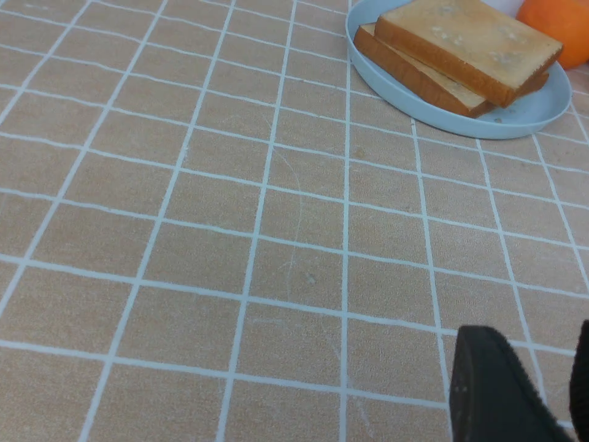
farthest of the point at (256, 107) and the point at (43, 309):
The point at (256, 107)
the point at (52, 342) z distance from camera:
8.7 inches
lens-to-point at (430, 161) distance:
14.0 inches
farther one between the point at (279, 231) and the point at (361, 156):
The point at (361, 156)
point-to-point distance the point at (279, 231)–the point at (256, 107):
4.3 inches
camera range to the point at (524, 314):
11.0 inches
